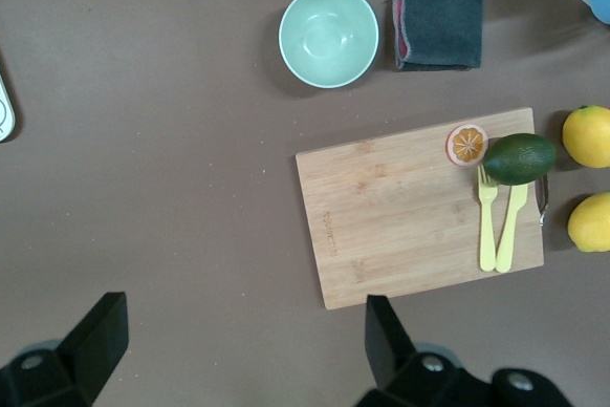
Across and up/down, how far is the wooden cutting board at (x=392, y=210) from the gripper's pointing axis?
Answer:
Right 176 mm and down 61 mm.
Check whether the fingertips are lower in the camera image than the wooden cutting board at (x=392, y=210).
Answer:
Yes.
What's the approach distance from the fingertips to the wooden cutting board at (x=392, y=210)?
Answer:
396 mm.
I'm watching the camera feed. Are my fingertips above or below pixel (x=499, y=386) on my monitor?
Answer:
Above.
